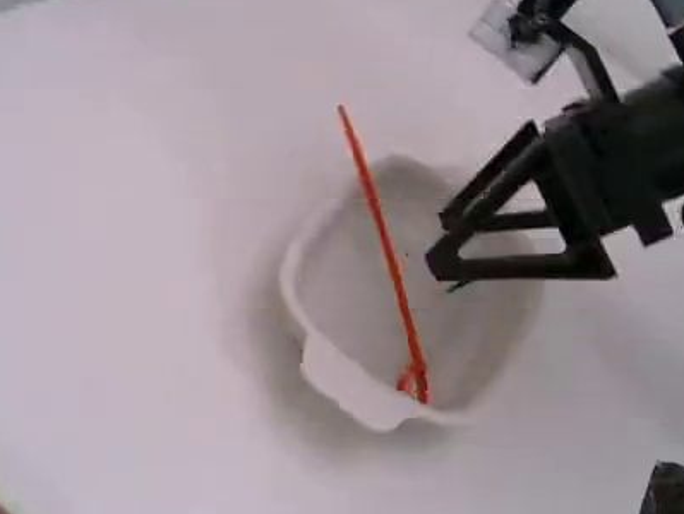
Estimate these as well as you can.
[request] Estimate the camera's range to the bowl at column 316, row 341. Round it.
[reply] approximately 13 inches
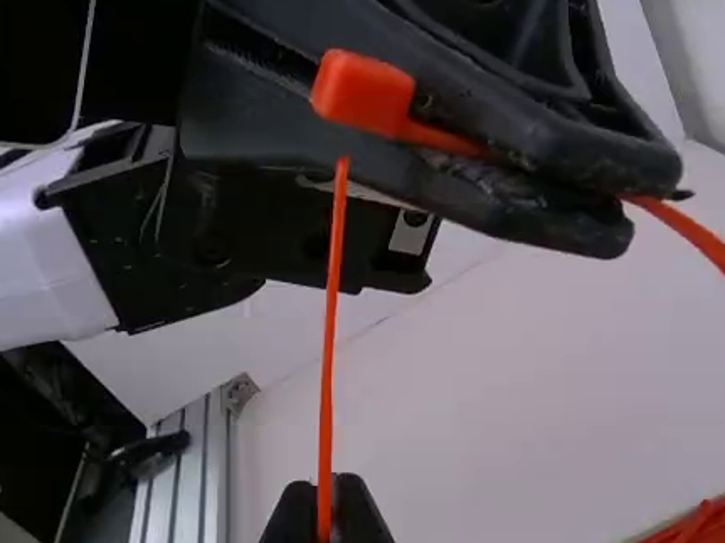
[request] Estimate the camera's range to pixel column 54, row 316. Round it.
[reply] approximately 9 inches
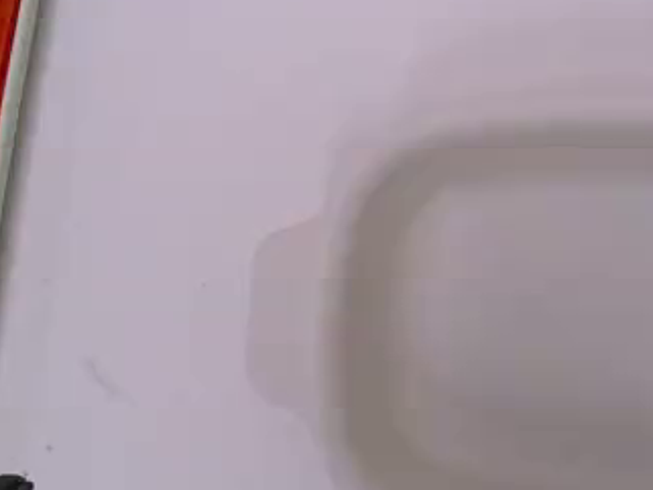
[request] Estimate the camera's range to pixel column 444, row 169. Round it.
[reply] approximately 12 inches
